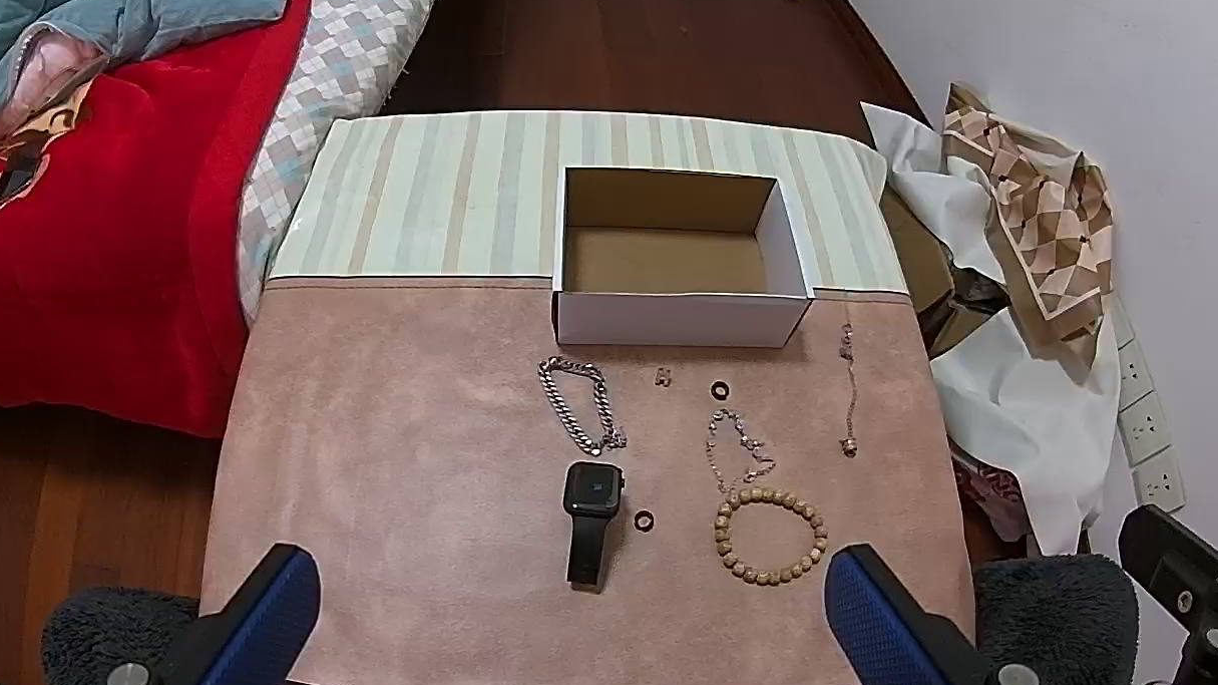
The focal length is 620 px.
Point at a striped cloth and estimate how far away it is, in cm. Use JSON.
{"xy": [405, 193], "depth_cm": 54.1}
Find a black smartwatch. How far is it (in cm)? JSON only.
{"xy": [594, 486], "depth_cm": 37.1}
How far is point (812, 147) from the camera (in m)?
0.59
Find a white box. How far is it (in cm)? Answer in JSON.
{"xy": [662, 256], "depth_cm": 50.8}
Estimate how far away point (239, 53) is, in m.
0.58
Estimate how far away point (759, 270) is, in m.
0.50
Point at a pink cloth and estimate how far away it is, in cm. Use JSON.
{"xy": [394, 437], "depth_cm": 43.2}
